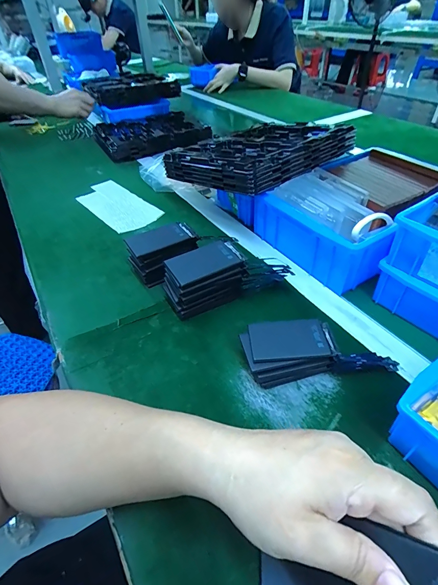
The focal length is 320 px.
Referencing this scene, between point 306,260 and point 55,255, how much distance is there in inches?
15.27

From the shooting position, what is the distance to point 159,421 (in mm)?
210

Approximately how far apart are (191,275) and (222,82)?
4.450 ft

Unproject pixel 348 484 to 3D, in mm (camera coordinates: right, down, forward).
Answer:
(61, 90, 149)

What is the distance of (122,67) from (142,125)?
1.222 meters

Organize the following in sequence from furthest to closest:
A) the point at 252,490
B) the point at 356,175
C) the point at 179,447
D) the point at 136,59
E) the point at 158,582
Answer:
the point at 136,59, the point at 356,175, the point at 158,582, the point at 179,447, the point at 252,490

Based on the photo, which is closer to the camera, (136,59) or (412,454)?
(412,454)

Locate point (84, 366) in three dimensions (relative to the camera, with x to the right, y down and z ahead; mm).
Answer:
(-148, 82, 348)

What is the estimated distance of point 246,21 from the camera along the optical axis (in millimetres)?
1433

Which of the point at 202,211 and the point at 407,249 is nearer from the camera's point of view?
the point at 407,249

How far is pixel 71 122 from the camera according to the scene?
0.992 metres

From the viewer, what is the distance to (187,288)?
343 mm

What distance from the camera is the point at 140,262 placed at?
406mm

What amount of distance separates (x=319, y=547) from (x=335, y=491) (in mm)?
26

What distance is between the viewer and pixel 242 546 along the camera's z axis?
0.755 feet

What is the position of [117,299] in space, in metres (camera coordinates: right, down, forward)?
(-0.138, 0.009, 0.426)

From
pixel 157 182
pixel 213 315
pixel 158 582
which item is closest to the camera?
pixel 158 582

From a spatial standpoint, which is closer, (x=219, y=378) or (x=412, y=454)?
(x=412, y=454)

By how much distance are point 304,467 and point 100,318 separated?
0.315m

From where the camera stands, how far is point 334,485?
149mm

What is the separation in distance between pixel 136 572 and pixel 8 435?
0.133 metres

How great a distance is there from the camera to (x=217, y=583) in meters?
0.217

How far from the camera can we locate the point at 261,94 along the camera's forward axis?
123.5 centimetres
